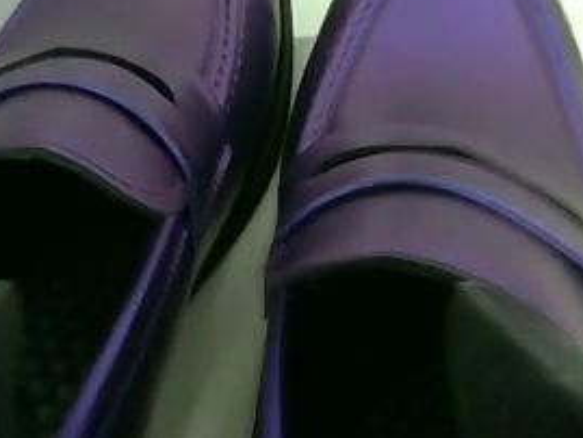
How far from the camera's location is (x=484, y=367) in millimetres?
130

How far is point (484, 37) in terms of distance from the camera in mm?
226

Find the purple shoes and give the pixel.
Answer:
(133, 14)

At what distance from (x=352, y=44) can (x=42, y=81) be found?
0.085 metres

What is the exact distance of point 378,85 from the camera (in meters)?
0.219

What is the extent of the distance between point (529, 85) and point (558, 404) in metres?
0.133

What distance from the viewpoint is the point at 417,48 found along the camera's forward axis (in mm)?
226

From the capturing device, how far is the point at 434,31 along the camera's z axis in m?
0.229

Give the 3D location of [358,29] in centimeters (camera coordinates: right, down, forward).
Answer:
(1.8, -5.3, 23.6)

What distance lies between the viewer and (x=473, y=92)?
0.707 feet

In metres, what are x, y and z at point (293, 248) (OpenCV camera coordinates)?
(0.000, 0.006, 0.189)

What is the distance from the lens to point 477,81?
0.217 m

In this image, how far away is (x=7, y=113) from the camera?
0.191m
